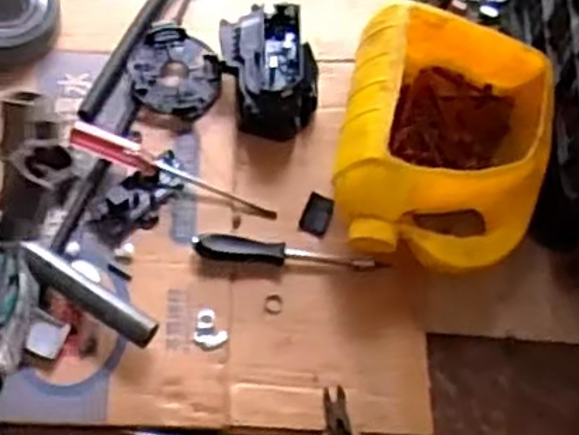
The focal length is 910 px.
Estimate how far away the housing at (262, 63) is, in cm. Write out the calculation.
Edge pixels: (253, 5), (289, 140)
Physical span across the line of sight ≈ 13.2 cm
Apparent span = √((289 − 253)² + (140 − 5)²) = 140 px
Depth = focal length × physical span / apparent span = 910 × 13.2 / 140 = 85.8 cm
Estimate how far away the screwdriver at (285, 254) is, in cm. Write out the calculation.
Edge pixels: (192, 246), (374, 260)
Physical span across the line of sight ≈ 16.0 cm
Apparent span = √((374 − 192)² + (260 − 246)²) = 183 px
Depth = focal length × physical span / apparent span = 910 × 16.0 / 183 = 79.6 cm
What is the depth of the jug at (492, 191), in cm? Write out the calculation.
Edge pixels: (442, 11), (442, 271)
Physical span across the line of sight ≈ 23.1 cm
Apparent span = 271 − 11 = 260 px
Depth = focal length × physical span / apparent span = 910 × 23.1 / 260 = 80.8 cm
